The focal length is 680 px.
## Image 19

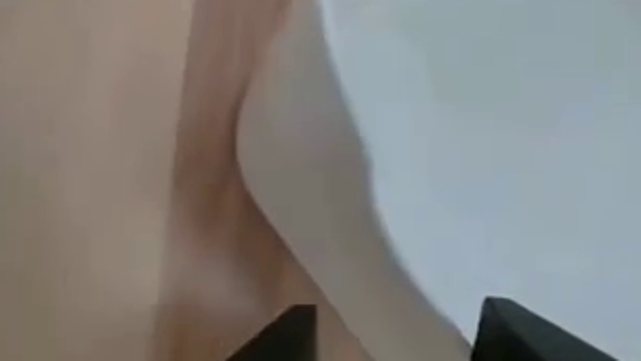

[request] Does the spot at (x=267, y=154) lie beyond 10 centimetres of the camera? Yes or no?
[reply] Yes.
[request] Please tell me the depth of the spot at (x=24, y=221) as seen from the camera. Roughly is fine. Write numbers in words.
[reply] Thirteen centimetres.
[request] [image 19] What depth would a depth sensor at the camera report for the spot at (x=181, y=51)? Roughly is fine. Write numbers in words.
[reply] Fifteen centimetres.
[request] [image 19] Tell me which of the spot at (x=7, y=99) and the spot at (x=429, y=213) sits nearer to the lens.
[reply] The spot at (x=7, y=99).
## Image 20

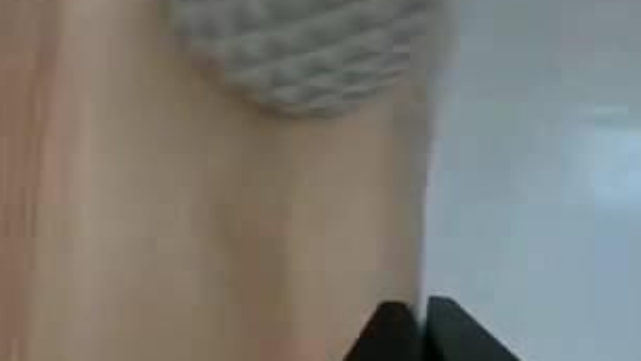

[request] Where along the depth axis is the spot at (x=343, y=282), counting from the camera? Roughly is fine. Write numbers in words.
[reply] Thirty-one centimetres.
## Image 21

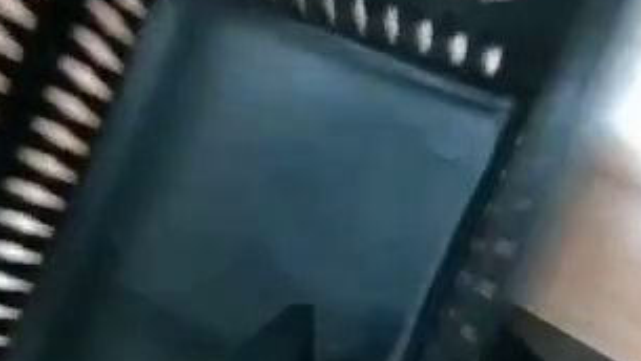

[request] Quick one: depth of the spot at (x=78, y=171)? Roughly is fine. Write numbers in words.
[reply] Seventeen centimetres.
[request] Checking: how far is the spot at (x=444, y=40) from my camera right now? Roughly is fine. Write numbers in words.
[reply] Thirteen centimetres.
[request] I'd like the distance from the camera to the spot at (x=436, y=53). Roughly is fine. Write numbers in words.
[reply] Fourteen centimetres.
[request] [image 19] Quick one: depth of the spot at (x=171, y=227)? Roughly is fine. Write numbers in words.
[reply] Fourteen centimetres.
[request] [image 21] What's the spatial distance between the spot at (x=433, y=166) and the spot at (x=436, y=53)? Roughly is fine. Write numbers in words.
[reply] Two centimetres.
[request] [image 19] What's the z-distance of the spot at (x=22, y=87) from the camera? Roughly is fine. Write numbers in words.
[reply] Fourteen centimetres.
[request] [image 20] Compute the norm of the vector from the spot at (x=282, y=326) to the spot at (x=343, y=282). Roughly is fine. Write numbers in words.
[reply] Four centimetres.
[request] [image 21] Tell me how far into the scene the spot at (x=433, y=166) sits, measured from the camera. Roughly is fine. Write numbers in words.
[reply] Fourteen centimetres.
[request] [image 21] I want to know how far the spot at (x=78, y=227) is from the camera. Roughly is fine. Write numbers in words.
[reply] Seventeen centimetres.
